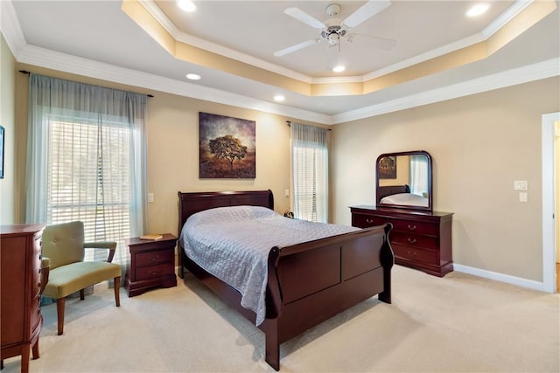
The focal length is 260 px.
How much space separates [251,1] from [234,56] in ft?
3.53

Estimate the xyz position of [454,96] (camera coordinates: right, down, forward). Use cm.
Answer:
(267, -138, 395)

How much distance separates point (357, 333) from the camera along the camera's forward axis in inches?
92.1

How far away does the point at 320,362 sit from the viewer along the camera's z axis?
1.97m

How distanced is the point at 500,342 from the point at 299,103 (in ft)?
13.6

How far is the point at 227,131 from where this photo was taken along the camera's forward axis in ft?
14.0

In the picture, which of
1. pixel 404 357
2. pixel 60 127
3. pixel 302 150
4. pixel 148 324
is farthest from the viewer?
pixel 302 150

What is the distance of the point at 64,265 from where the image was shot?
2766 millimetres

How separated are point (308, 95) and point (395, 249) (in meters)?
2.94

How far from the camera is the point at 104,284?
3.27 metres

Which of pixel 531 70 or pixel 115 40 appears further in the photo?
pixel 531 70

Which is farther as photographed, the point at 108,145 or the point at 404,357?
the point at 108,145

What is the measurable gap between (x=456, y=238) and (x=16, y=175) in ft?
18.8

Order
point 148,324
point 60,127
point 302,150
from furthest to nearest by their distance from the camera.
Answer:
point 302,150 > point 60,127 > point 148,324

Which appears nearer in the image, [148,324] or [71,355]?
[71,355]

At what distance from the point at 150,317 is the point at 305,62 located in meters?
3.74

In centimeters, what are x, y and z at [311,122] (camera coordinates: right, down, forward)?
(66, -137, 553)

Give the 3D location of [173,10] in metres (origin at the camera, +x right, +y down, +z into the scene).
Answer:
(-1.08, -1.79, 2.63)

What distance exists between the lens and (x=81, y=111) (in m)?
3.10

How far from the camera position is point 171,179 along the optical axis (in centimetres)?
378

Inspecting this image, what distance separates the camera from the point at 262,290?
197 cm

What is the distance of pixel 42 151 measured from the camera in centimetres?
286

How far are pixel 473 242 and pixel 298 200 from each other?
2908 millimetres
